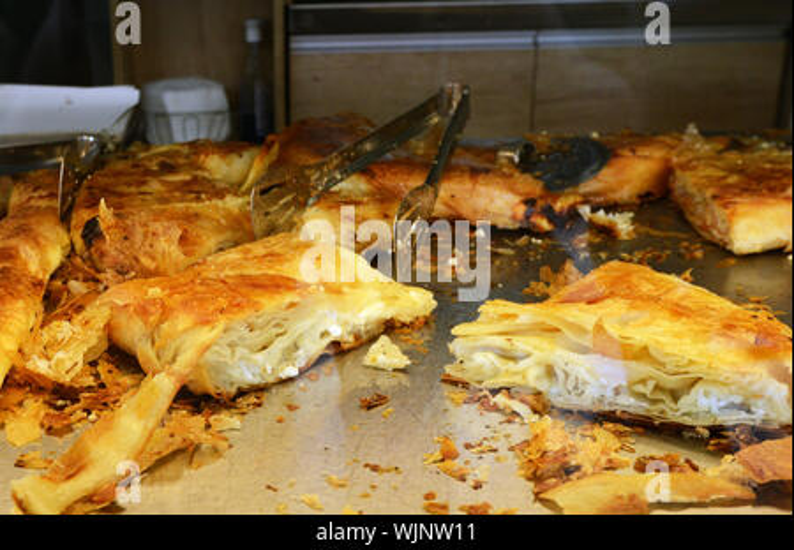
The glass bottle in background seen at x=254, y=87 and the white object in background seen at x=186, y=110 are 0.14 metres apart.
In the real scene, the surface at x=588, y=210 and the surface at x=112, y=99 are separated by 0.66 metres, point to point.
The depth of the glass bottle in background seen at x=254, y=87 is 1.83 metres.
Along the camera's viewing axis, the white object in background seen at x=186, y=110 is 1.72 metres out.
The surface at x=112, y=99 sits 1.64 metres from the camera.
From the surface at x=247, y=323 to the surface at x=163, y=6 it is 0.43 metres.
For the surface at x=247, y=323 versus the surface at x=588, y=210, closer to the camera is the surface at x=247, y=323.
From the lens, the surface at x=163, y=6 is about 1.50 metres away.
